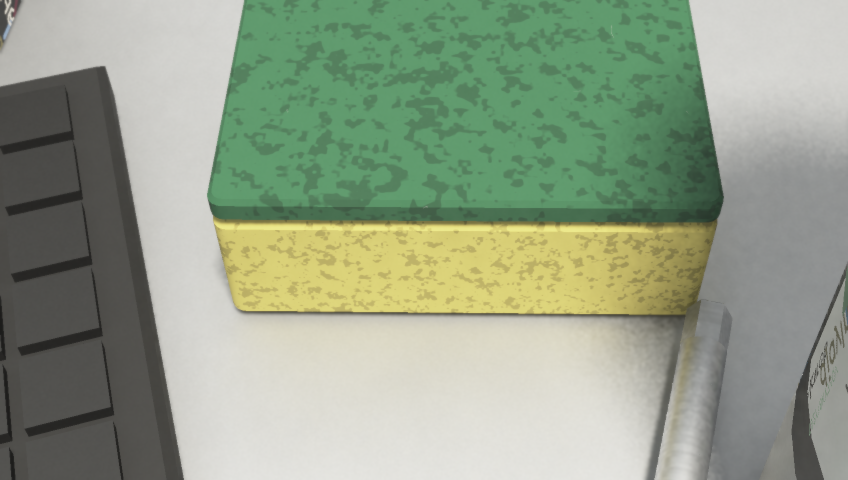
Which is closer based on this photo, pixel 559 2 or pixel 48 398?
pixel 48 398

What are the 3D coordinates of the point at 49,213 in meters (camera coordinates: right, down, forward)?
(-0.080, -0.006, 0.253)

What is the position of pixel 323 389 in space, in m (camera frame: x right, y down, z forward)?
(-0.021, 0.031, 0.243)

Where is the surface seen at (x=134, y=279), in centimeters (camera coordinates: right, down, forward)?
(-6.0, 0.8, 24.5)

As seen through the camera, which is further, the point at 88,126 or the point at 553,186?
the point at 88,126

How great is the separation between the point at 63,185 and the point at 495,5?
0.103 meters

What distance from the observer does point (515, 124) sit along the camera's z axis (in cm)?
23.8

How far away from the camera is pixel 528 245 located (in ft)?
0.768

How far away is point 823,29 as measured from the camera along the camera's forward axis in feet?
1.017

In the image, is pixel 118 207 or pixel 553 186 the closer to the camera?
pixel 553 186

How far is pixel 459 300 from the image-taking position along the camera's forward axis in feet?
0.817

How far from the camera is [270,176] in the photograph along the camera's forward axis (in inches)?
9.08

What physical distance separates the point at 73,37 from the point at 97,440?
0.450 feet

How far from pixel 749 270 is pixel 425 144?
8.0 centimetres

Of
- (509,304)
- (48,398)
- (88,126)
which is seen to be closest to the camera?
(48,398)

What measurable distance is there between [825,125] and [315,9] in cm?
12.7

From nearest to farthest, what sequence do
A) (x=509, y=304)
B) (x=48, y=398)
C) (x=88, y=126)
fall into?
1. (x=48, y=398)
2. (x=509, y=304)
3. (x=88, y=126)

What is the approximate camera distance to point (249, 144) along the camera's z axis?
236mm

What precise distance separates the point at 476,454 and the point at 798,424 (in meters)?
0.069

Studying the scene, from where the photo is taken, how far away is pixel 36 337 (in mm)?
232

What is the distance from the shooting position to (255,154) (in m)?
0.235

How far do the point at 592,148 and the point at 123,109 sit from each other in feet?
0.416

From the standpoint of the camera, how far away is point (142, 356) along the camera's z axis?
0.233 metres
